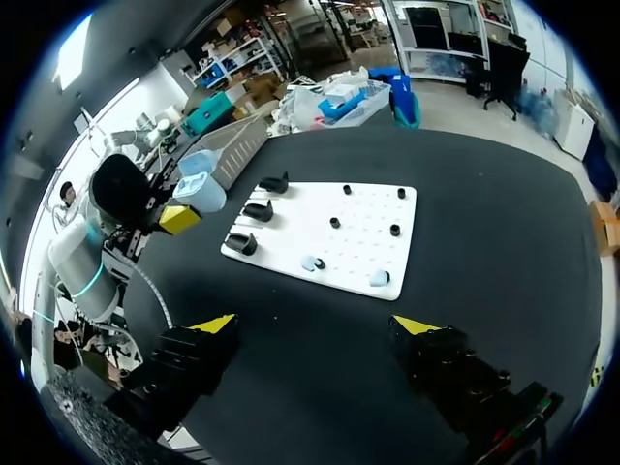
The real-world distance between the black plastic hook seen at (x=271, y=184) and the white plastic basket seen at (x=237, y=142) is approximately 21 centimeters.
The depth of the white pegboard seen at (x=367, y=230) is 25 centimeters.
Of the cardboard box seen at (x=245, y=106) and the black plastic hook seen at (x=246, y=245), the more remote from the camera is the cardboard box.
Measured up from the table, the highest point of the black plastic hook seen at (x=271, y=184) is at 3 centimeters.
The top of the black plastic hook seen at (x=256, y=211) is 4 centimeters above the table.
